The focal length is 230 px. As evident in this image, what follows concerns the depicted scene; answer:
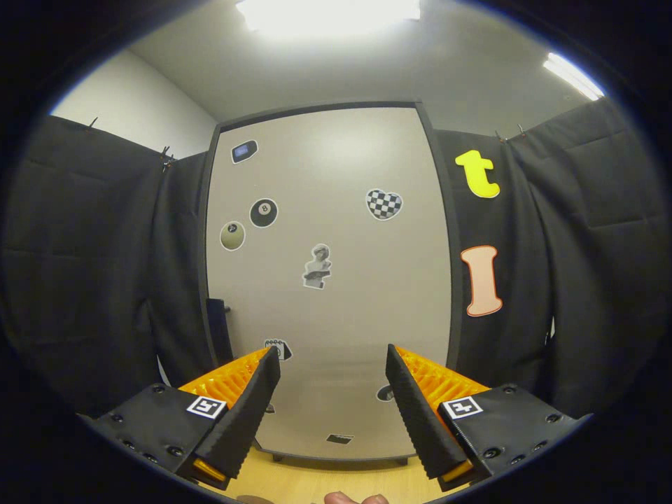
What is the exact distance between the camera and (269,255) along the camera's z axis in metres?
0.303

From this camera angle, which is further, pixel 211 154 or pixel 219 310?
pixel 211 154

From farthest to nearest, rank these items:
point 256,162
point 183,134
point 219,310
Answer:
point 183,134 > point 256,162 > point 219,310

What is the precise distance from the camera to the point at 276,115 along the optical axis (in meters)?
0.326

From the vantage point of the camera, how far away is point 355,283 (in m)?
0.289

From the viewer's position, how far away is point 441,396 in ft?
0.245

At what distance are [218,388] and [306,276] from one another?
8.74 inches

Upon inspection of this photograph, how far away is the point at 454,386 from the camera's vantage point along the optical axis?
3.19 inches

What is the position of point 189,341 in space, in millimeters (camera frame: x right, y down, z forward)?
(-730, 499, 855)

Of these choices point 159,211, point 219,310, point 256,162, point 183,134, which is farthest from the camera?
point 183,134

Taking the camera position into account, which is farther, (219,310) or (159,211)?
(159,211)

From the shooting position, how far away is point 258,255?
30.5 centimetres

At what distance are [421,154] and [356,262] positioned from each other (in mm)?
214

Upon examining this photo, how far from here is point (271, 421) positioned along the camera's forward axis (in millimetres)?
282

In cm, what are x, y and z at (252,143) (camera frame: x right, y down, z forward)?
(-14.3, -21.2, 32.5)

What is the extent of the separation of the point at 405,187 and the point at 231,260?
0.282 metres

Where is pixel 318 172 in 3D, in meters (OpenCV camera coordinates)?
(-0.026, -0.132, 0.307)

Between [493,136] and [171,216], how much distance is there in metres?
1.787

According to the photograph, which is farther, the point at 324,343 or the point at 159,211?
the point at 159,211

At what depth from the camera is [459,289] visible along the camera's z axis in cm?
27.6

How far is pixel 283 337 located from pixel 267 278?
3.93 inches

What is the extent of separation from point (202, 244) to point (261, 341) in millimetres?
198

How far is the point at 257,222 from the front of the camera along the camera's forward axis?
310 millimetres
